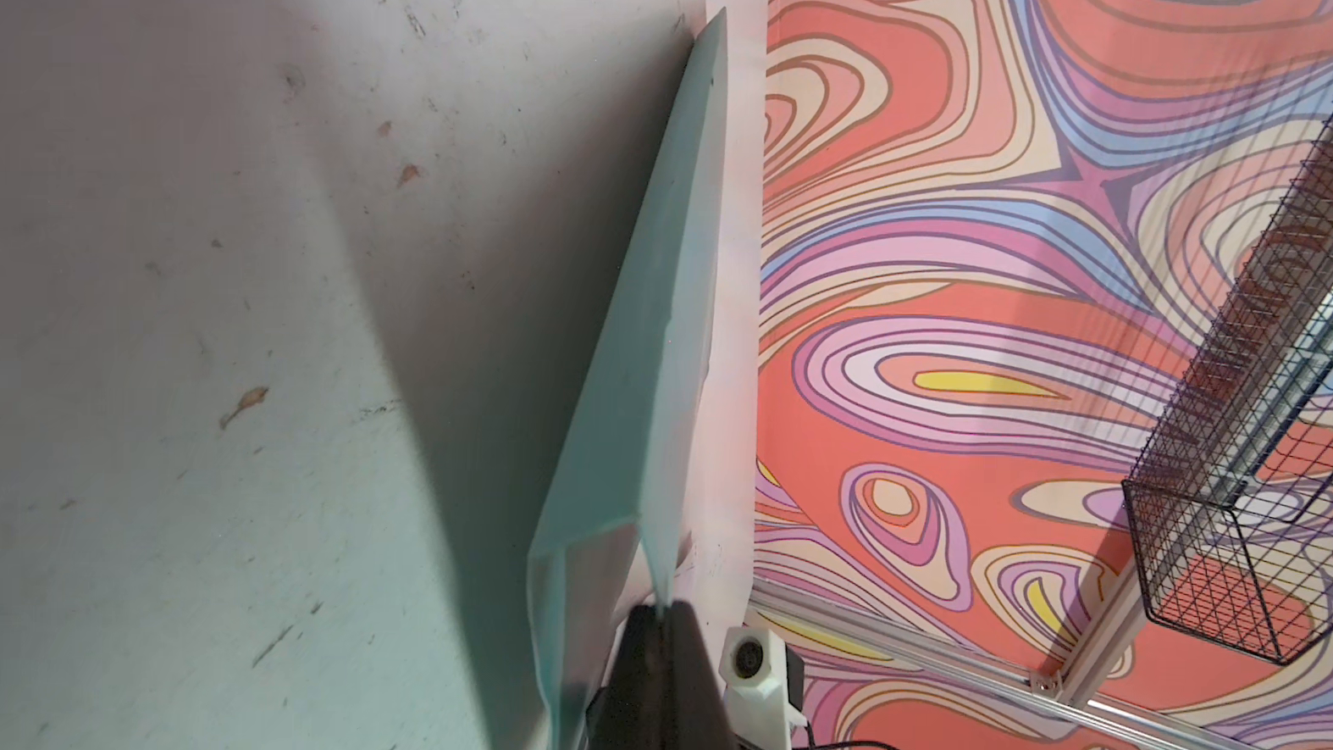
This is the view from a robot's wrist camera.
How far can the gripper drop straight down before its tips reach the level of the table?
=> 88 mm
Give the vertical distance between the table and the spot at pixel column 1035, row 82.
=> 210 mm
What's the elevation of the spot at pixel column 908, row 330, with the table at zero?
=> 152 mm
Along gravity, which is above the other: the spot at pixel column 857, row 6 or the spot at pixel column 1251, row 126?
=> the spot at pixel column 1251, row 126
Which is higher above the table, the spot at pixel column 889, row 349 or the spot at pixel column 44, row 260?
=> the spot at pixel column 889, row 349
